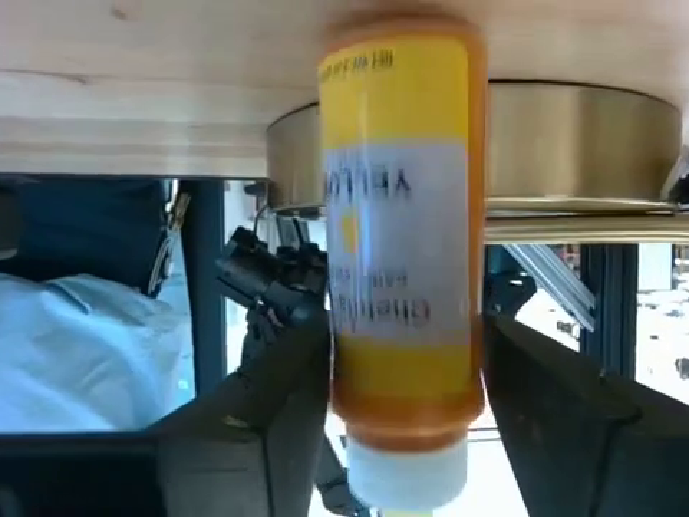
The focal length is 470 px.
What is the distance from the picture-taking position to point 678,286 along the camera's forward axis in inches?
88.75

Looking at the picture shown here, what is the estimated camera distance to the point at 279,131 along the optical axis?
162 mm

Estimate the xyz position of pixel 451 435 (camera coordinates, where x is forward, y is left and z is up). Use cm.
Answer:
(9.0, -2.1, -3.4)

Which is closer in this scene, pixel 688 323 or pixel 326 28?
pixel 326 28

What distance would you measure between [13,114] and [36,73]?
50mm

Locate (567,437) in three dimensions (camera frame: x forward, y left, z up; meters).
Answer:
(0.069, -0.034, -0.027)

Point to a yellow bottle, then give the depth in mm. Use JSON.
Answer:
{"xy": [399, 216], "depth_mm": 86}

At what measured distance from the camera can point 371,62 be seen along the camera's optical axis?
0.277 ft

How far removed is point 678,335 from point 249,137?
2.738 m

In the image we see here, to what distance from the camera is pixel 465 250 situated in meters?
0.087

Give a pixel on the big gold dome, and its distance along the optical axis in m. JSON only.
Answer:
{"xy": [560, 144], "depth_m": 0.119}

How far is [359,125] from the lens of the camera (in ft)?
0.286

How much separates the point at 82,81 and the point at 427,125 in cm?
9.4

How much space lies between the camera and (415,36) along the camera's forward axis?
0.082 m

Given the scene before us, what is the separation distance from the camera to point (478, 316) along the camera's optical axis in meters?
0.092

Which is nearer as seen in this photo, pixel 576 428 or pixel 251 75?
pixel 576 428

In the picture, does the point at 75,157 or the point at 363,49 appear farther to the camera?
the point at 75,157

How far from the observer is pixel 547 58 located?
10.2cm
